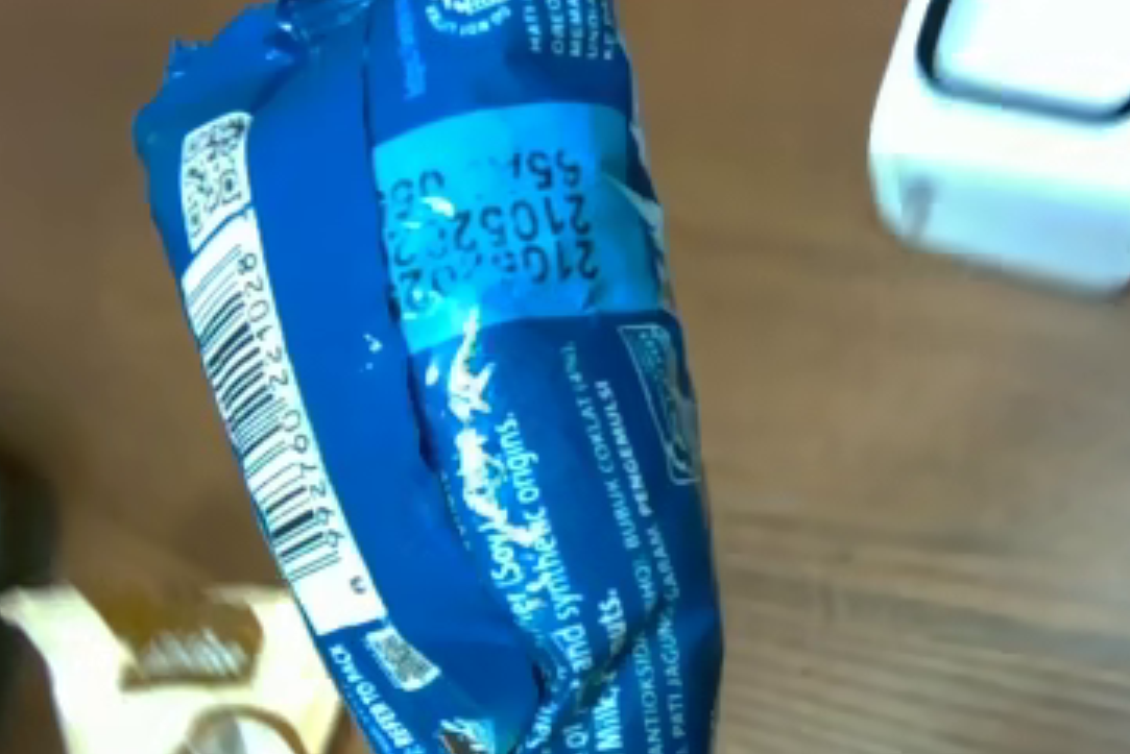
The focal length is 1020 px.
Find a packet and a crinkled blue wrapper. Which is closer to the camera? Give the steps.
Packet: pixel (195, 692), depth ~ 43.6 cm
Crinkled blue wrapper: pixel (402, 198), depth ~ 7.7 cm
Comparison: 7.7 < 43.6
Closer to the camera: crinkled blue wrapper
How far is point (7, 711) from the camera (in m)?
0.55
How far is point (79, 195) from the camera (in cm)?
61.9
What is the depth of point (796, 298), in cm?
38.9
